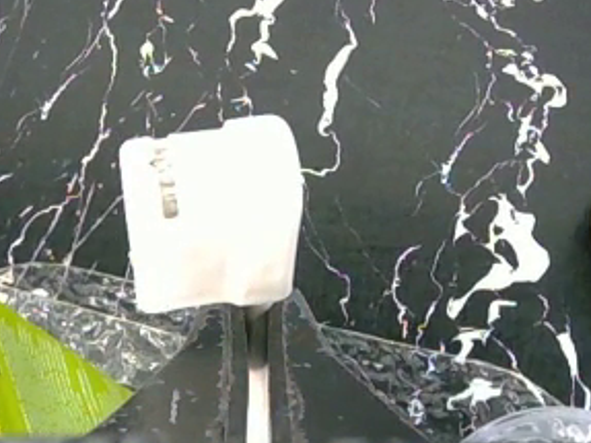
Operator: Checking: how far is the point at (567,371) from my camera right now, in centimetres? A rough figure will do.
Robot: 32
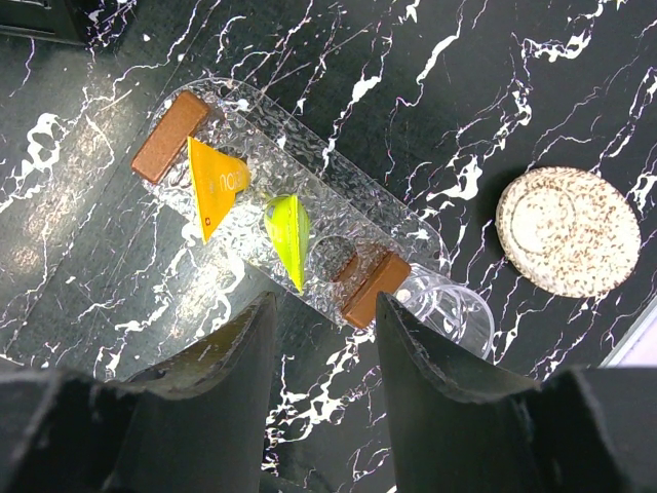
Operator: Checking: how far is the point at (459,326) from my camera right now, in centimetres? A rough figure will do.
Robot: 31
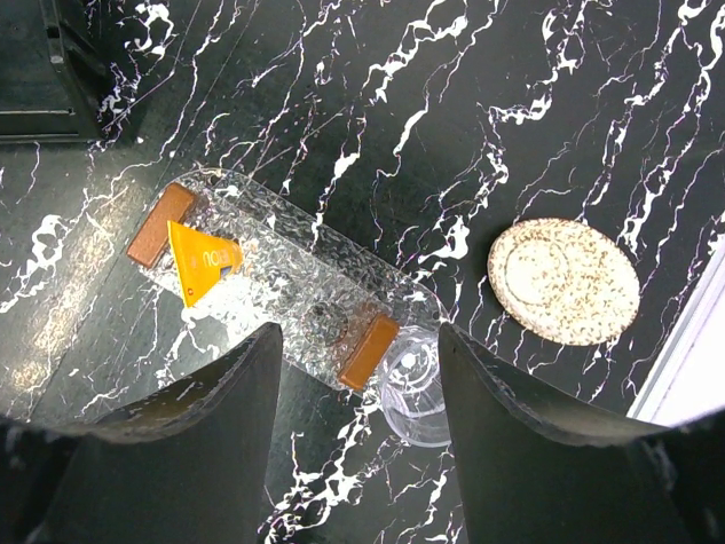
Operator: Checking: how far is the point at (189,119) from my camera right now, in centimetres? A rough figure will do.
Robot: 37
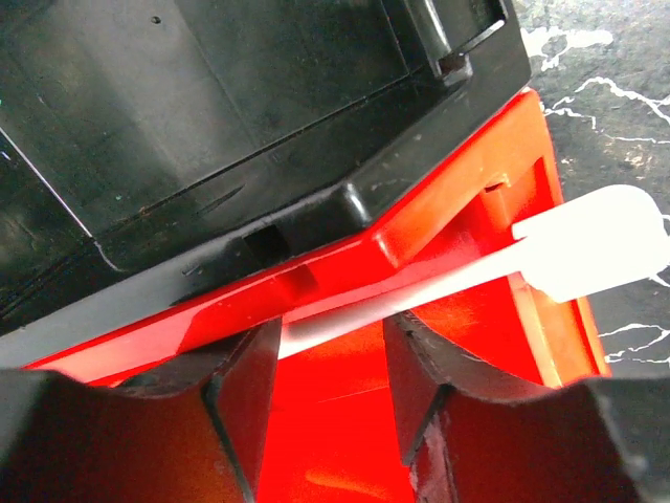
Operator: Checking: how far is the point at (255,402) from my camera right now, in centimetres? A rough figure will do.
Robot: 10
